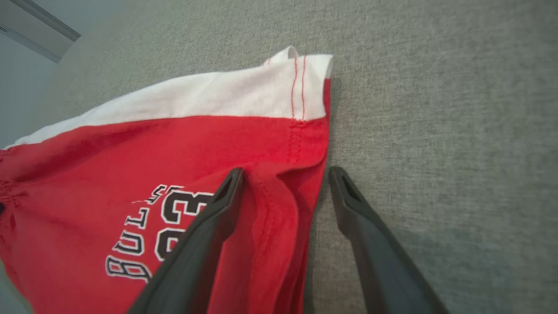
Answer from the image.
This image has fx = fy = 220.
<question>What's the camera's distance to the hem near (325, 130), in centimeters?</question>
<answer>I'd say 9.5 cm.</answer>
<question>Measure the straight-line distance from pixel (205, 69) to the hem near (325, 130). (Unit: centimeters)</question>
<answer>Estimated: 10.0 cm.</answer>
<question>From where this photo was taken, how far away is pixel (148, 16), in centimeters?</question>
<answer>22.8 cm, roughly.</answer>
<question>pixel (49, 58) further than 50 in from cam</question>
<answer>no</answer>
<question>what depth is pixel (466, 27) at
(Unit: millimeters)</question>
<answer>I'd estimate 85 mm.</answer>
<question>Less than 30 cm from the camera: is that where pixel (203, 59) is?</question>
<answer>yes</answer>
